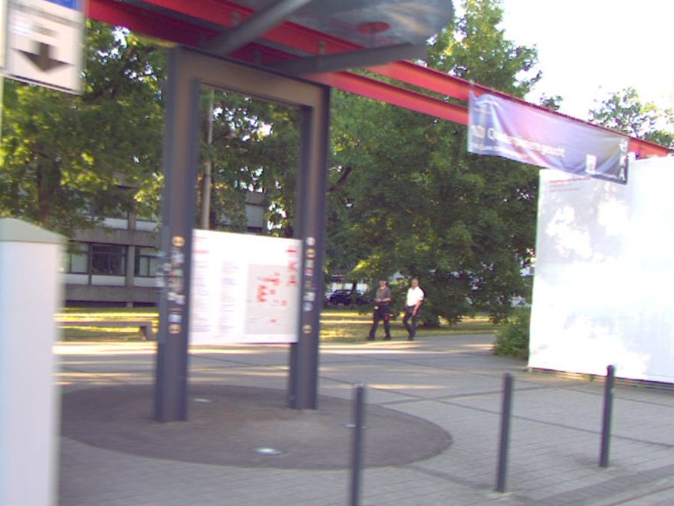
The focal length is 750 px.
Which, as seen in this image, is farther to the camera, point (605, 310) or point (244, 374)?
point (605, 310)

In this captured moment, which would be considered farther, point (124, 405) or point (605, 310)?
point (605, 310)

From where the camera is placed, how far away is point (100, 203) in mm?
19733

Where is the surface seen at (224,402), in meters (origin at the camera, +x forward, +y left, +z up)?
(9.02, 1.36, -1.74)

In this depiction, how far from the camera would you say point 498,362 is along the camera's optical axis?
16303mm

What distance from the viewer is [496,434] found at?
8.59 meters

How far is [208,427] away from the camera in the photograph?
7.48 meters

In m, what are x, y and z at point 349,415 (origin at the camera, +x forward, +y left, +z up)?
(8.85, -0.14, -1.81)

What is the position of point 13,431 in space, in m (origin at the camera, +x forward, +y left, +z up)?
(6.46, 2.96, -1.58)

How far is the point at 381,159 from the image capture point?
94.4ft

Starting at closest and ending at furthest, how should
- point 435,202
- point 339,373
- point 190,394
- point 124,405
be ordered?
1. point 124,405
2. point 190,394
3. point 339,373
4. point 435,202

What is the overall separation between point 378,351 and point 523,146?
649 centimetres

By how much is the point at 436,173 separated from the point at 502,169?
381 centimetres

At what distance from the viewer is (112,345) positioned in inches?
628

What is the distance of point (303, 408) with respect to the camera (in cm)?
905

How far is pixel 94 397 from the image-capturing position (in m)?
8.54

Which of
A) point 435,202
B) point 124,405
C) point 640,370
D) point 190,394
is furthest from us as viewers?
point 435,202

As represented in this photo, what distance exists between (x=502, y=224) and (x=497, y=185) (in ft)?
5.75

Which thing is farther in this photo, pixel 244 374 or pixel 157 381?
pixel 244 374

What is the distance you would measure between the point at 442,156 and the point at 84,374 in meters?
18.2

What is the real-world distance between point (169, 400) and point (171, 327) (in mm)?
747

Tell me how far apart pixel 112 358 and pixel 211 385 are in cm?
349

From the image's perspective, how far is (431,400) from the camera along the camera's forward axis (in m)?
10.6
